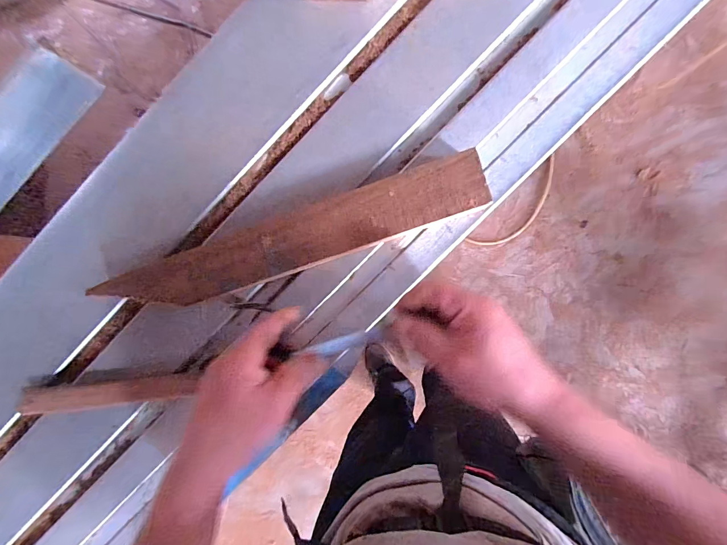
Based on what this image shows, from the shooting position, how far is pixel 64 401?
44.2cm

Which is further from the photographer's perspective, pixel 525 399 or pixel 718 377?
pixel 718 377

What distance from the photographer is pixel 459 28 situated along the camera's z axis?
0.377 meters

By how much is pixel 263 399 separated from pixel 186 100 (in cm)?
36.2

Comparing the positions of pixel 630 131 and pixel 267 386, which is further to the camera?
pixel 630 131

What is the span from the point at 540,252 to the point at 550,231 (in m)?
0.077

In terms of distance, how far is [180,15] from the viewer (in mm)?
1348

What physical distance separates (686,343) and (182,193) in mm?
1365

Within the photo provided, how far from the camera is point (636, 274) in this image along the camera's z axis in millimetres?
1063

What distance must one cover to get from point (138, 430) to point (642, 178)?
56.70 inches

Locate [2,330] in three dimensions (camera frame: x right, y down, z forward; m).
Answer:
(-0.498, 0.080, 0.488)

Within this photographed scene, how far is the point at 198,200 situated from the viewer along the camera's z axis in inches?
17.22

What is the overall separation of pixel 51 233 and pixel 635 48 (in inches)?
27.36

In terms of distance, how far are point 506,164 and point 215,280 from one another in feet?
1.080

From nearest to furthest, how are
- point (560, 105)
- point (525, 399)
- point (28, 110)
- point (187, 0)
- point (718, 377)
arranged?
point (525, 399) < point (560, 105) < point (28, 110) < point (718, 377) < point (187, 0)

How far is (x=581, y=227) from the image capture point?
45.47 inches

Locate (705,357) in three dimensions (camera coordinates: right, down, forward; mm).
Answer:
(1023, 254, 1059)

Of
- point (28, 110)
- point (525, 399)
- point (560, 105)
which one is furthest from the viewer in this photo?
point (28, 110)

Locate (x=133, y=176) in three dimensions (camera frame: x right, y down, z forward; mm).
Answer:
(-280, -117, 432)

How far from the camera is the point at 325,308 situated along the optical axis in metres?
0.403

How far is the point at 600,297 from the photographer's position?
112.0 centimetres

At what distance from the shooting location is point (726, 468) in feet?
3.570

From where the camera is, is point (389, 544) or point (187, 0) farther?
point (187, 0)
